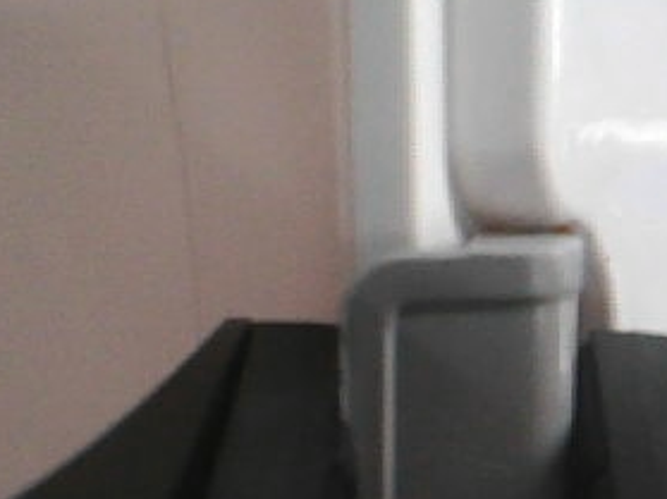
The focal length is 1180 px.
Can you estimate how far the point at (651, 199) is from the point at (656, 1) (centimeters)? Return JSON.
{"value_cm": 2.2}

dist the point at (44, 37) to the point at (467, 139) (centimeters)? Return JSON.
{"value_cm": 5.6}

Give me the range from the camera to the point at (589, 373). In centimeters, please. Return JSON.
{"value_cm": 10.0}

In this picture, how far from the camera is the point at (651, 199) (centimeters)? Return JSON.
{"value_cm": 12.1}

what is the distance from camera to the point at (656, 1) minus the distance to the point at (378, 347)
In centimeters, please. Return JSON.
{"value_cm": 2.5}

